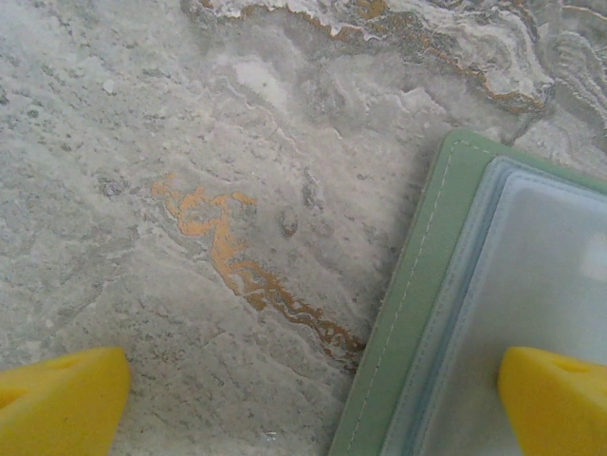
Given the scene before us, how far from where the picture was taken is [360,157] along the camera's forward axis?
100mm

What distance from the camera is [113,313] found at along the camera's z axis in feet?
0.321

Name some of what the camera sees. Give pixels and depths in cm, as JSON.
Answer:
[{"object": "desk", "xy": [190, 142], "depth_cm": 9.8}]

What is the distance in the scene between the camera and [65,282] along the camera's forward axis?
0.320 ft

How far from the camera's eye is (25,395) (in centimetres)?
6.7

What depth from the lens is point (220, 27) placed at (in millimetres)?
98

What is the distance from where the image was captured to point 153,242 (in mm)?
98

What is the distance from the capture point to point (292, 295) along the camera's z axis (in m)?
0.100

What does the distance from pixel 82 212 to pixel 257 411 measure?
0.231 ft

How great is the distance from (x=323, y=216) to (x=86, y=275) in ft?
0.212

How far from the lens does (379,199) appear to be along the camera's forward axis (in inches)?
3.95

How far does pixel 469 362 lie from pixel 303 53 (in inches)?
3.64

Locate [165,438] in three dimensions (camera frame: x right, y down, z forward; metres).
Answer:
(-0.038, 0.056, 0.099)

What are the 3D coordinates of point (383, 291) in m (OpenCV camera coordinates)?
(0.020, 0.017, 0.101)

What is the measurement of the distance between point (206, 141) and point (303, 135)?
2.6cm
